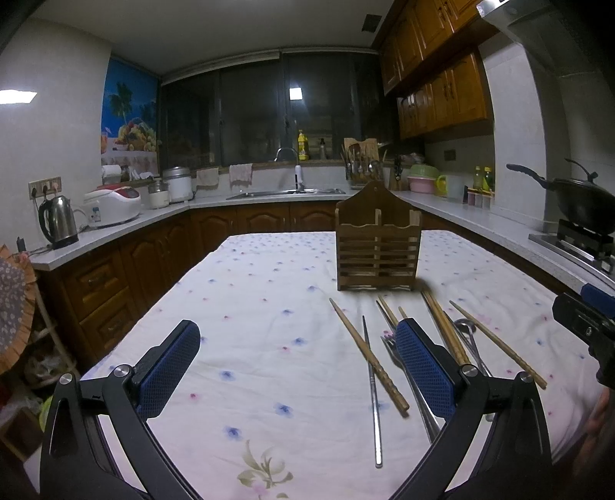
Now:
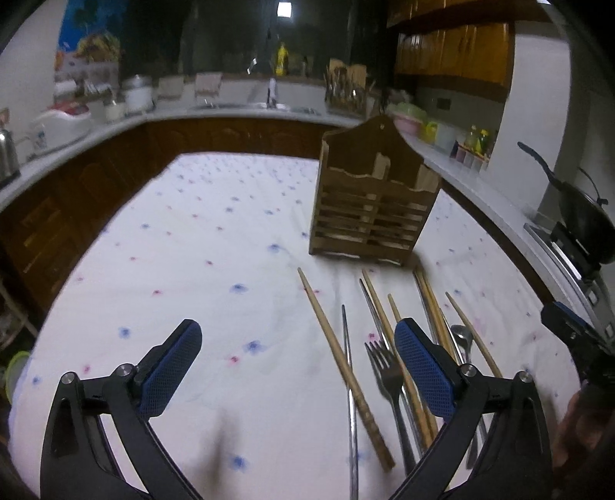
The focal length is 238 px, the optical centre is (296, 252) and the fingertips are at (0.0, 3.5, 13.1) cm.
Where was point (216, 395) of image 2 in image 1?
[269, 370]
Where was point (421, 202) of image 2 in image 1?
[411, 235]
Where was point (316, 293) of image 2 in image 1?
[343, 311]
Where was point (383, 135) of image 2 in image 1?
[377, 195]
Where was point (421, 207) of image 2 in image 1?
[412, 239]
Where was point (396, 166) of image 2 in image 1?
[391, 214]
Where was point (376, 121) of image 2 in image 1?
[371, 185]
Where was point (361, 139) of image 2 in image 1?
[361, 200]
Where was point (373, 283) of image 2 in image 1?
[387, 302]
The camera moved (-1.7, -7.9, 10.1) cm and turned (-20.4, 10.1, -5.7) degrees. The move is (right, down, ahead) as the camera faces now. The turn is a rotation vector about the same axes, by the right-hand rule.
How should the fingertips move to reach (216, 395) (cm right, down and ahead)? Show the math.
Same point in image 1: (269, 370)
Lens distortion: too large to triangulate
Depth ~ 15.4 cm
Right of the camera ~ -6.2 cm
Down from the camera ~ 11.2 cm
From the fingertips = (right, down, depth) - fingertips = (-6.2, 11.2, 15.4) - (0.0, 3.5, 13.1) = (-6.2, 7.7, 2.3) cm
Between the fingers? no
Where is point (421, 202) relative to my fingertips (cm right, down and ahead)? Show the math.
Same point in image 1: (411, 235)
Lens distortion: large, but it has little effect on this depth
With the camera's turn undone = (411, 235) rotated by (20.4, -10.1, 5.7) degrees = (375, 158)
Disparity in x = 375 - 421 = -46 px
Pixels from centre = 375 - 296 = 79 px
Depth = (focal length * move right - pixels from centre * move ahead) / disparity = (238 * (-1.7) - 79 * 10.1) / (-46) = (-404.6 - 797.9) / (-46) = -1202.5 / (-46) = 26.1 cm
Right of the camera ~ 15.5 cm
Down from the camera ~ -6.2 cm
From the fingertips = (right, down, depth) - fingertips = (15.5, -6.2, 26.1) - (0.0, 3.5, 13.1) = (15.5, -9.7, 13.0) cm
Between the fingers? no
